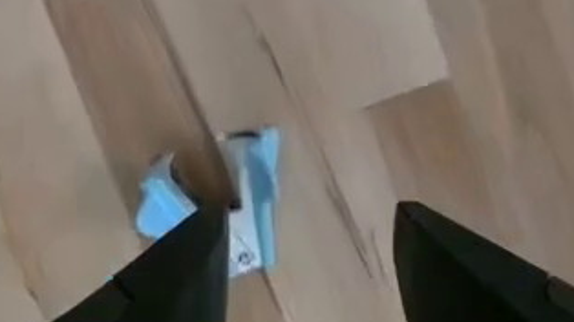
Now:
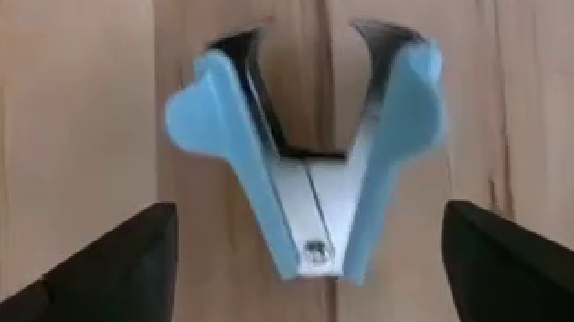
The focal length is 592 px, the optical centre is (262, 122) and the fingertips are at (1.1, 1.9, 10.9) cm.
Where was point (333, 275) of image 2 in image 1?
[259, 266]
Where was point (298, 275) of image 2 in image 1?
[239, 273]
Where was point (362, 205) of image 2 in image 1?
[259, 226]
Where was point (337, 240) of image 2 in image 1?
[253, 248]
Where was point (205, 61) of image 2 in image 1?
[151, 191]
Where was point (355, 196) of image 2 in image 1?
[253, 223]
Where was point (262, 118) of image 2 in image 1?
[191, 203]
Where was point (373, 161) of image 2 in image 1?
[257, 203]
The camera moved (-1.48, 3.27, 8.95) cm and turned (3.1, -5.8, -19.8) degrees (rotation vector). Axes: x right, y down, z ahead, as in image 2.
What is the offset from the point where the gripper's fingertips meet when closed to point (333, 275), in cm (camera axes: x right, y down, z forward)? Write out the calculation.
Same point in image 1: (259, 266)
Lens distortion: small
Corrected for the turn = (259, 266) rotated by (-3.1, 5.8, 19.8) degrees = (263, 300)
Shift in x = 263 - 333 = -70 px
Pixels from centre = 263 - 262 = 1 px
Depth = (focal length × move right - pixels from centre × move ahead) / shift = (592 × (-1.48) - 1 × 8.95) / (-70) = (-876.16 - 8.95) / (-70) = -885.11 / (-70) = 12.6 cm
Right of the camera = (x - centre x) × depth / focal length = (333 - 262) × 12.6 / 592 = 1.5 cm
Down from the camera = (y - centre y) × depth / focal length = (275 - 122) × 12.6 / 592 = 3.3 cm
Offset = (right, down, depth) - fingertips = (1.5, 3.3, 12.6) - (1.1, 1.9, 10.9) = (0.4, 1.4, 1.7) cm
If I closed now, would that point be between the fingertips? no
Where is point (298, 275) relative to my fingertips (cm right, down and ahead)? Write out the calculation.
Same point in image 1: (239, 273)
Lens distortion: small
Corrected for the turn = (239, 273) rotated by (-3.1, 5.8, 19.8) degrees = (242, 300)
Shift in x = 242 - 298 = -56 px
Pixels from centre = 242 - 262 = -20 px
Depth = (focal length × move right - pixels from centre × move ahead) / shift = (592 × (-1.48) - (-20) × 8.95) / (-56) = (-876.16 - (-179)) / (-56) = -697.16 / (-56) = 12.4 cm
Right of the camera = (x - centre x) × depth / focal length = (298 - 262) × 12.4 / 592 = 0.8 cm
Down from the camera = (y - centre y) × depth / focal length = (275 - 122) × 12.4 / 592 = 3.2 cm
Offset = (right, down, depth) - fingertips = (0.8, 3.2, 12.4) - (1.1, 1.9, 10.9) = (-0.3, 1.3, 1.5) cm
If I closed now, would that point be between the fingertips? maybe
